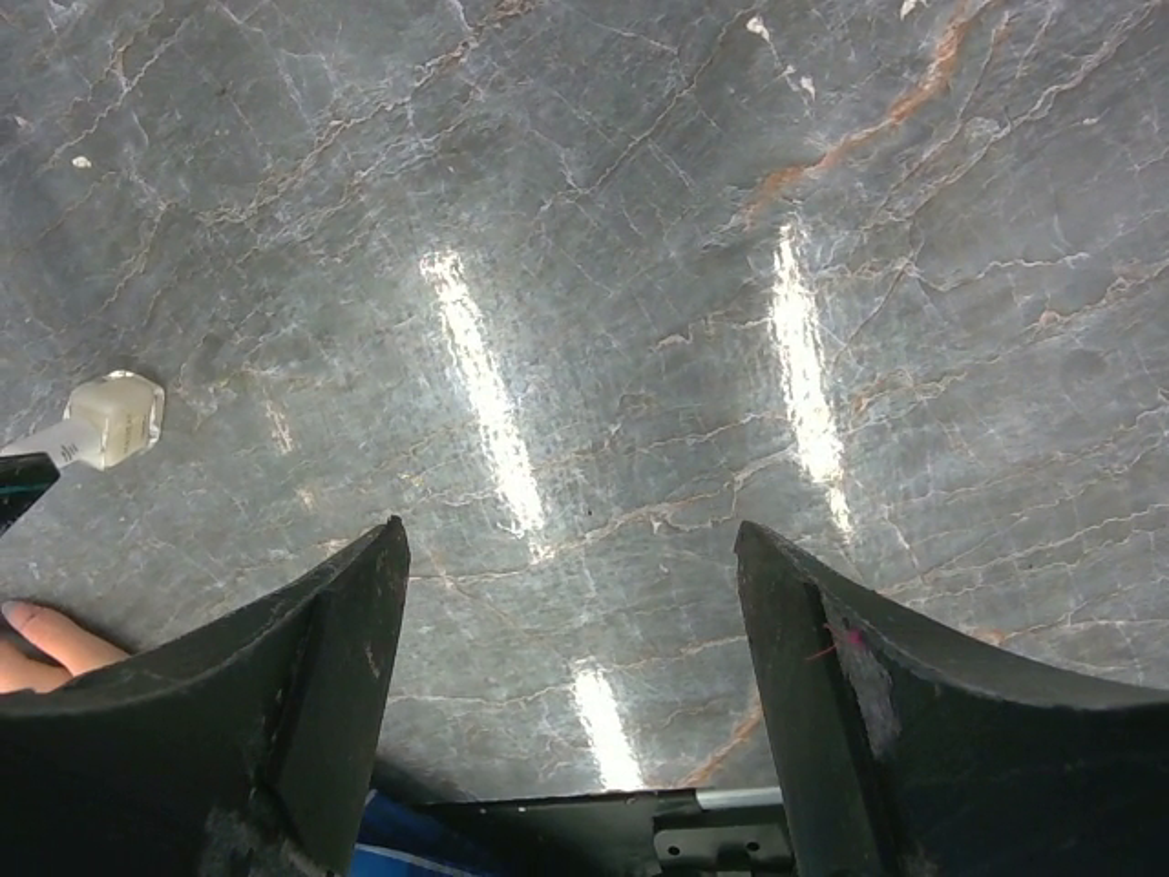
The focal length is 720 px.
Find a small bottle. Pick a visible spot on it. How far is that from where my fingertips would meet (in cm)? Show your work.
Where the fingertips would meet: at (572, 539), depth ≈ 14.9 cm
Small bottle: at (112, 421), depth ≈ 29.7 cm
Forward = object depth − fingertip depth = 29.7 − 14.9 = 14.8 cm
Right of the fingertips ≈ -19.5 cm
Down from the fingertips ≈ -2.9 cm
Distance = √(forward² + right² + down²) = √(14.8² + (-19.5)² + (-2.9)²) = 24.7 cm
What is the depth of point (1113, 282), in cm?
24.4
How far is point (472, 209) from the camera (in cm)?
27.0
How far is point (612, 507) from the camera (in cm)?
30.7
